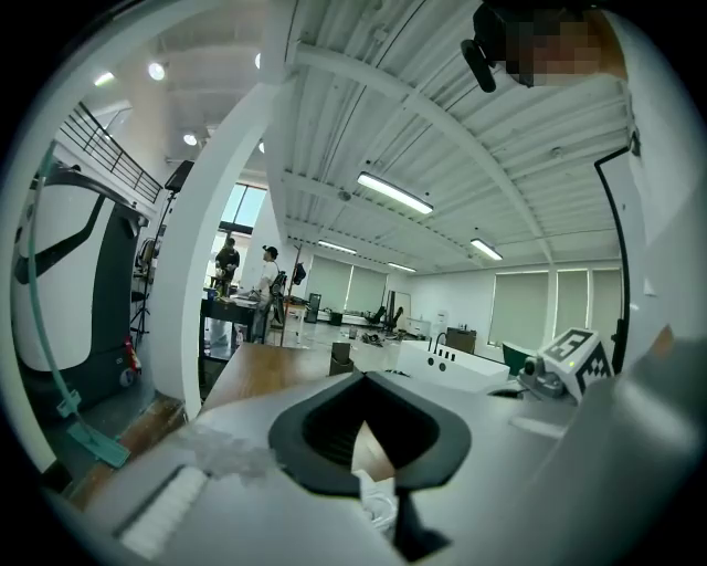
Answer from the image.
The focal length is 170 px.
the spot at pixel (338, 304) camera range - 5.69 m.
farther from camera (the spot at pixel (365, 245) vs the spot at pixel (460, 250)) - The spot at pixel (365, 245).
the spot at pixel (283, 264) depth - 5.51 m.
